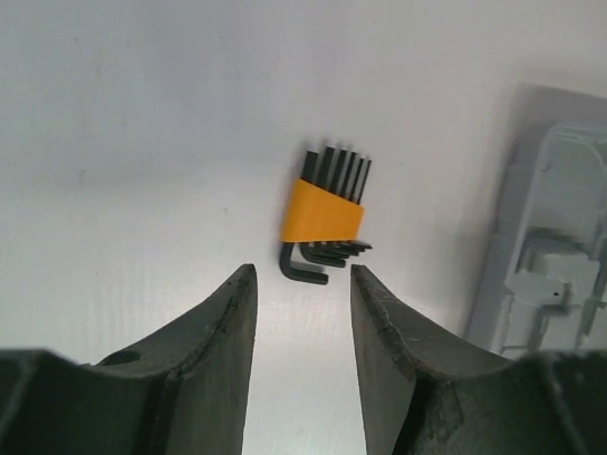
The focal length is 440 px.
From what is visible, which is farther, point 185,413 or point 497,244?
point 497,244

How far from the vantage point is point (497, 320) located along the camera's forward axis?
22.4 centimetres

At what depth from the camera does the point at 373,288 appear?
0.12 meters

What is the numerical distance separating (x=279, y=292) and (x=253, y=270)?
0.228 feet

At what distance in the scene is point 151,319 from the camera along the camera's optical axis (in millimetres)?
200

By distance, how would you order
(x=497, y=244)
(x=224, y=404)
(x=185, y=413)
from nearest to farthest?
(x=185, y=413) → (x=224, y=404) → (x=497, y=244)

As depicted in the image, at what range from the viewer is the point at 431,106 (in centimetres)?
20.4

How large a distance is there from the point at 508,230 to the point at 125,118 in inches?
7.24

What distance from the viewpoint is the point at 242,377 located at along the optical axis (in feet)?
0.38

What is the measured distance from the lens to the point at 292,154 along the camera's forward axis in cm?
19.5

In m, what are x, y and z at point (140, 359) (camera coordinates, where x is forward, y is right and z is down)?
(0.073, -0.027, 0.022)

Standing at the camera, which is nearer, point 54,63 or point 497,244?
point 54,63

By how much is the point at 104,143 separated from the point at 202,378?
0.13 meters

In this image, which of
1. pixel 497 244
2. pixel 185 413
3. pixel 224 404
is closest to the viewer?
pixel 185 413

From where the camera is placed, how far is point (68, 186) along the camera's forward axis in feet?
0.58

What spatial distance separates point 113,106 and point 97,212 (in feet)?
0.14

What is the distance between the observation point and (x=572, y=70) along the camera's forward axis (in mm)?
218

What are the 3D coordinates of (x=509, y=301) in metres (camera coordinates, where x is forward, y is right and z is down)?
(0.218, 0.105, 0.038)

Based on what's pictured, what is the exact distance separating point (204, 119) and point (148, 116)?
2.2 cm

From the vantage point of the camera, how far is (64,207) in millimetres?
178

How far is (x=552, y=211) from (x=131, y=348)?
0.741 ft

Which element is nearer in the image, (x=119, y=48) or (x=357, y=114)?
(x=119, y=48)

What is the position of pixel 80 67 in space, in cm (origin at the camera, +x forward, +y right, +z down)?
(16.6, -8.5, -6.1)
